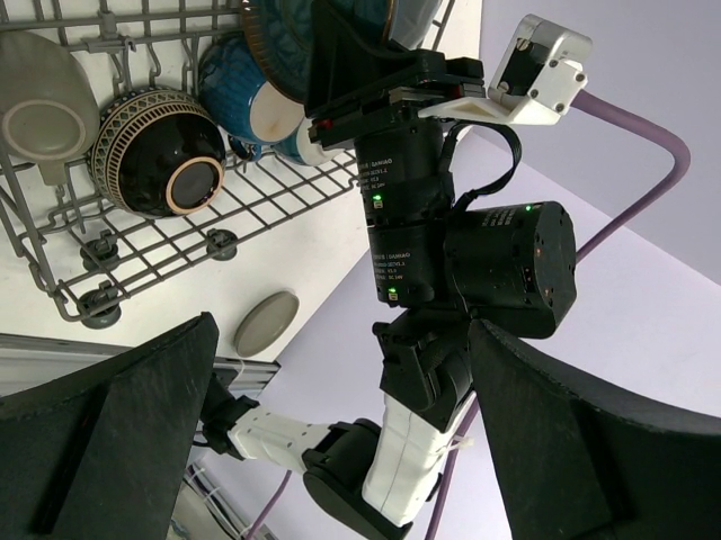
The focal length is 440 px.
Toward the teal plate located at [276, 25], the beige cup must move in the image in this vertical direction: up.
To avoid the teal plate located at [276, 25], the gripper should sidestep right.
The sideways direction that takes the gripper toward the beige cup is left.
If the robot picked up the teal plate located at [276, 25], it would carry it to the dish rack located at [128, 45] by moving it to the left in the frame.
